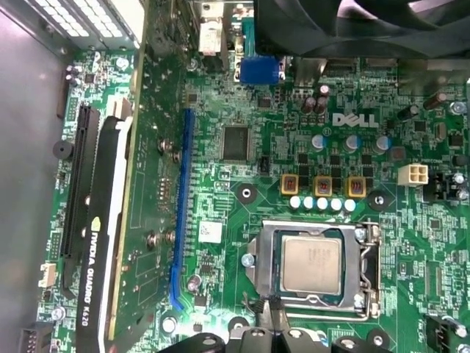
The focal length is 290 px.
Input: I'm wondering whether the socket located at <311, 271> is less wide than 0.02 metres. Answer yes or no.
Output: no
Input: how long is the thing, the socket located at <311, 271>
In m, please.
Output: approx. 0.074 metres
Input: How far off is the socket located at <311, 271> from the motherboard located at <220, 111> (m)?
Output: approx. 0.106 metres
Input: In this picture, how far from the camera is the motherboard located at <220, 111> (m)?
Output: approx. 0.177 metres
